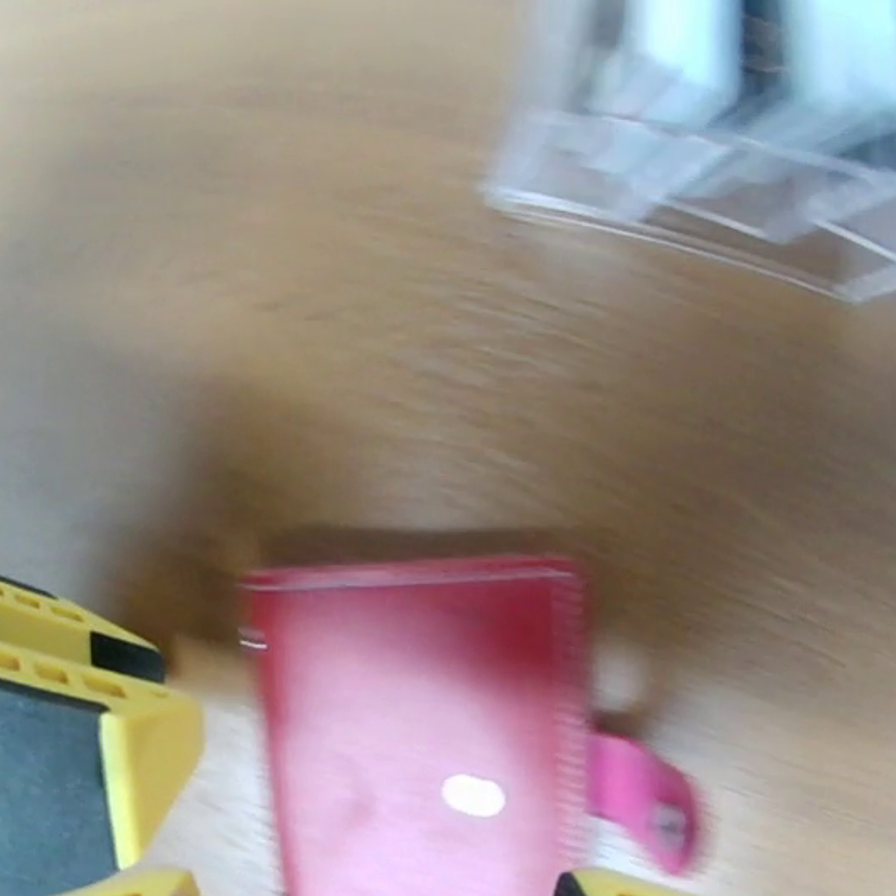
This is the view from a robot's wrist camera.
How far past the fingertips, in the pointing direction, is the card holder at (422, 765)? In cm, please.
6.2 centimetres
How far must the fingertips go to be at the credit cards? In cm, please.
14.9 centimetres
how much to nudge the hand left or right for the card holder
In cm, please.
right by 0.2 centimetres
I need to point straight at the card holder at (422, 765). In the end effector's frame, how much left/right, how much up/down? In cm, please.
right by 0.2 centimetres, then down by 4.1 centimetres
